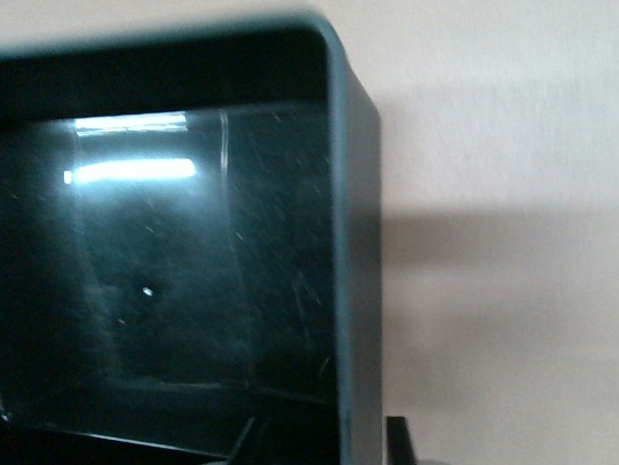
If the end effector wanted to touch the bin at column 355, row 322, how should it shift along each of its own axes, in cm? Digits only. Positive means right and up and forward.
(1, 4, 0)

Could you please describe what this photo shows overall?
The photo looks into a dark, open, box-like container with rounded corners and a scratched, shiny inside that reflects bright strips of light. It rests on a plain, pale beige surface, with soft shadows to its right. Dark parts that may belong to the gripper poke in at the bottom edge.

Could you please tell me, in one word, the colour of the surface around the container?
Beige

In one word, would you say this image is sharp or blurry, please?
Blurry

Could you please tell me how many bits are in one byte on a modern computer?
Eight bits

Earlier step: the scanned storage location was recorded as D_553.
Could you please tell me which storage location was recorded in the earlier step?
The recorded storage location was D_553.

